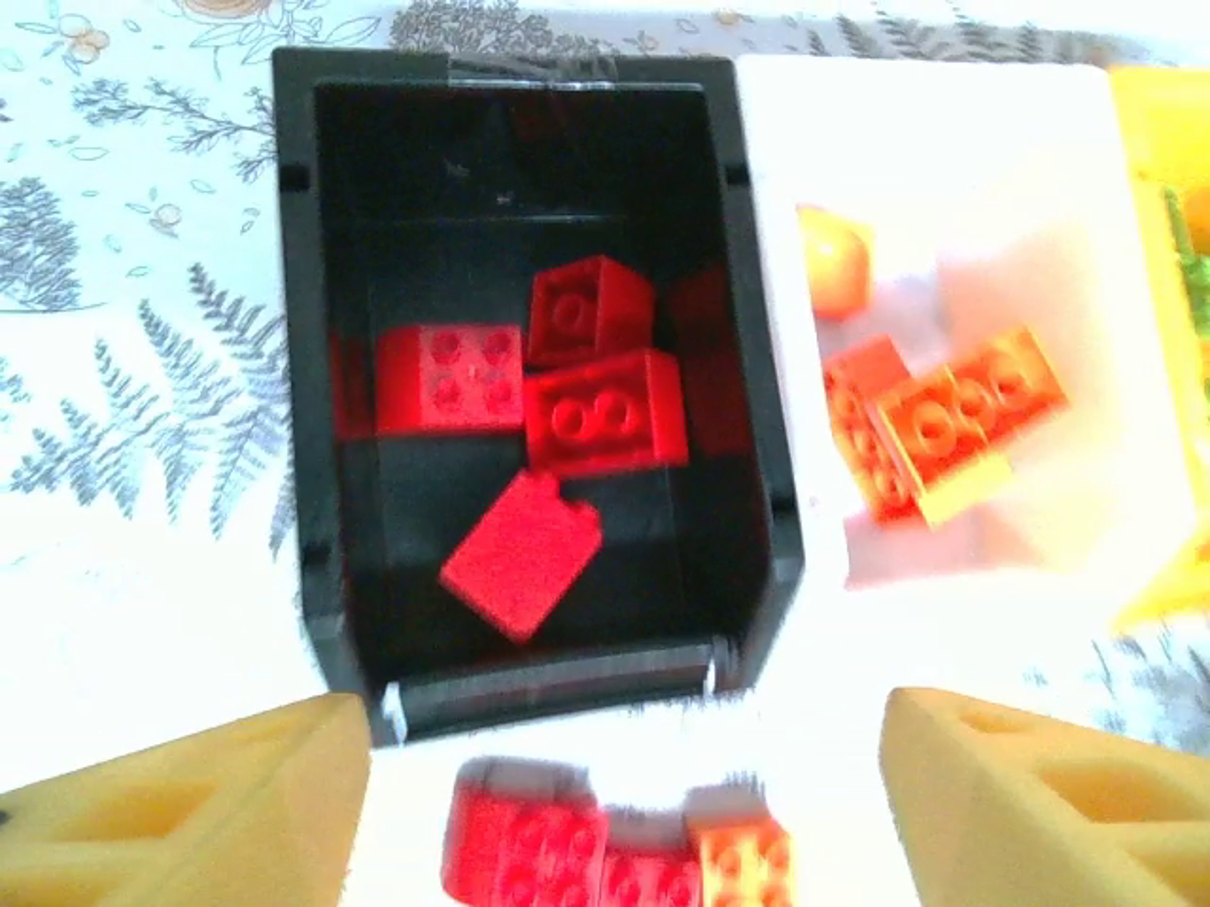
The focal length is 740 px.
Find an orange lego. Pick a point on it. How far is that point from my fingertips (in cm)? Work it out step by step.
Where the fingertips would meet: pixel (625, 724), depth ≈ 9.4 cm
Orange lego: pixel (745, 855), depth ≈ 23.2 cm
Forward = object depth − fingertip depth = 23.2 − 9.4 = 13.8 cm
Right of the fingertips ≈ 4.1 cm
Down from the fingertips ≈ 9.2 cm
Distance = √(forward² + right² + down²) = √(13.8² + 4.1² + 9.2²) = 17.1 cm
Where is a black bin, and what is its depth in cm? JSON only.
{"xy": [443, 178], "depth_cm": 22.8}
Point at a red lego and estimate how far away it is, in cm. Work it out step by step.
Pixel: (602, 416)
Edges: (527, 423), (681, 405)
Span in pixels = √((681 − 527)² + (423 − 405)²) = 155 px
Physical span ≈ 4.9 cm
Depth = focal length × physical span / span in pixels = 740 × 4.9 / 155 = 23.4 cm
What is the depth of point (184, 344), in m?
0.238
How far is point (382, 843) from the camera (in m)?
0.230
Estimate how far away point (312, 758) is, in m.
0.079
